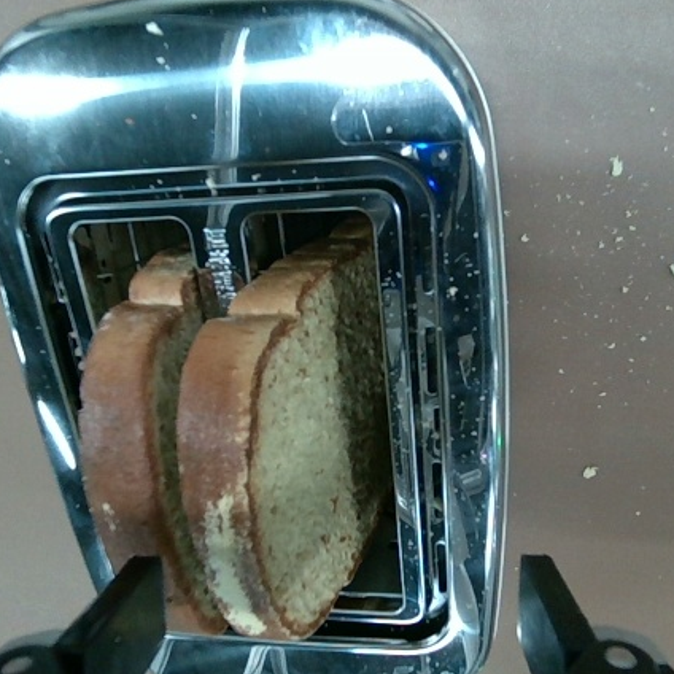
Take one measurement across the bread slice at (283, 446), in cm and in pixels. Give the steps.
Physical size ≈ 10.3 cm
Opposite edges: (271, 268), (296, 637)
Apparent size = √((296 - 271)² + (637 - 268)²) = 370 px
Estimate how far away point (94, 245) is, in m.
0.181
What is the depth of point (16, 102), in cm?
16.1
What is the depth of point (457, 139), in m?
0.150
